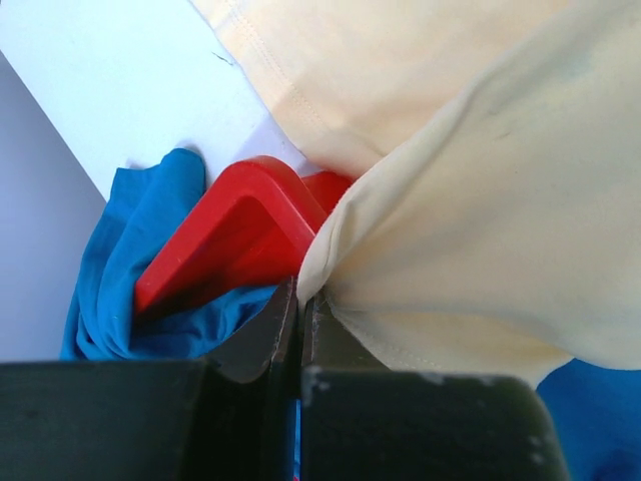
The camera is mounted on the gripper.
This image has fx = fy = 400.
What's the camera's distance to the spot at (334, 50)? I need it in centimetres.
19.3 centimetres.
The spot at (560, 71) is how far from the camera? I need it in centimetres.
Roughly 15.0 centimetres.
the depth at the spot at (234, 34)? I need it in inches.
8.6 inches, roughly.
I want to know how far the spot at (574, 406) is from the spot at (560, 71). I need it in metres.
Best guess: 0.152 metres.
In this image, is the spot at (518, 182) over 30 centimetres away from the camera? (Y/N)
N.
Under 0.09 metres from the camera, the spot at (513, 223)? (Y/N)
N.
